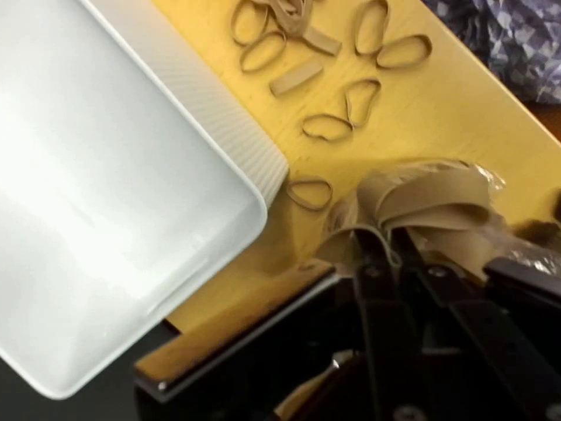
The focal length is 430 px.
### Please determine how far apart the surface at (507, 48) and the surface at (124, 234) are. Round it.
A string stretched from the surface at (507, 48) to the surface at (124, 234) would measure 47 cm.

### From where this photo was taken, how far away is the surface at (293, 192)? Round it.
The camera is separated from the surface at (293, 192) by 47 cm.

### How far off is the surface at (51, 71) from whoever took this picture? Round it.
In this image, the depth of the surface at (51, 71) is roughly 49 cm.

